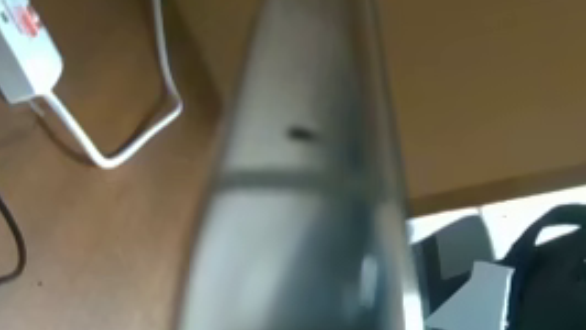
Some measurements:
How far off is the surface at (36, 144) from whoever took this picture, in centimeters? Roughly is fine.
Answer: approx. 54 cm
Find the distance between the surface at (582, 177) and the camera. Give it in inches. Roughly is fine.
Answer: approx. 36 in
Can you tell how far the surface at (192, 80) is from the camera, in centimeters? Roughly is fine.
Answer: approx. 88 cm
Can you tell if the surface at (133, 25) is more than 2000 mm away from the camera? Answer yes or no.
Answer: no
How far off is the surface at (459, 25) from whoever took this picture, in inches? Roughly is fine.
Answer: approx. 33 in
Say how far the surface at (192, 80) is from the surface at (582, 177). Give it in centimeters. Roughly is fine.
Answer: approx. 51 cm
